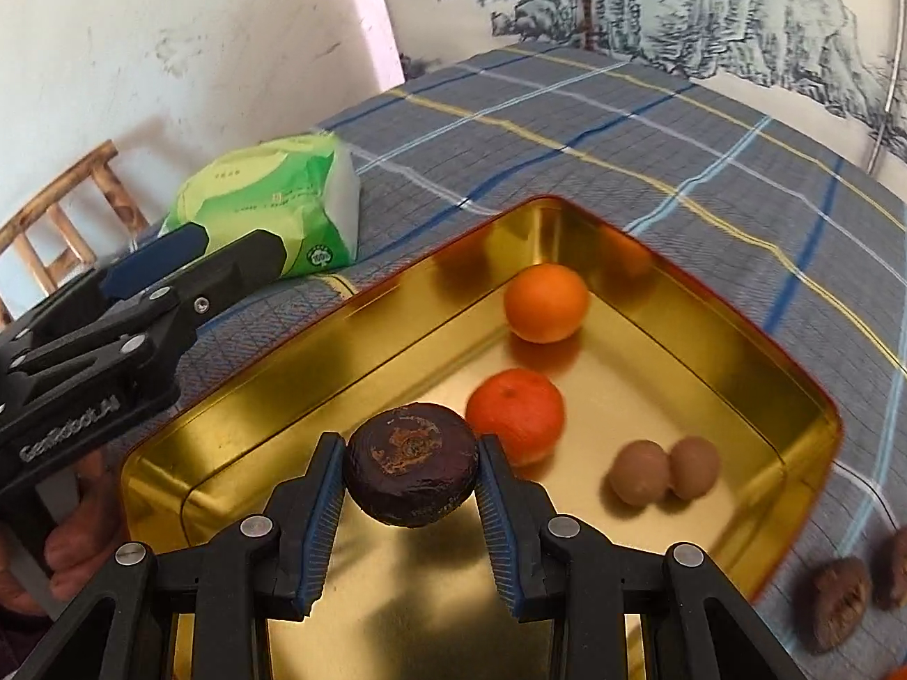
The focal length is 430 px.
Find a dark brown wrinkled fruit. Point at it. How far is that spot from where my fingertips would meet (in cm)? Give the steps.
Where the fingertips would meet: pixel (410, 451), depth ≈ 12.9 cm
Dark brown wrinkled fruit: pixel (411, 469), depth ≈ 10.9 cm
Ahead = object depth − fingertip depth = 10.9 − 12.9 = -2.0 cm
Right of the fingertips ≈ 0.0 cm
Down from the fingertips ≈ -0.1 cm
Total distance = √(ahead² + right² + down²) = √((-2.0)² + 0.0² + (-0.1)²) = 2.0 cm
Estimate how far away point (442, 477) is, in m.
0.11
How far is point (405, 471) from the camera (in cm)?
10.8
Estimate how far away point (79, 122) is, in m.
0.59
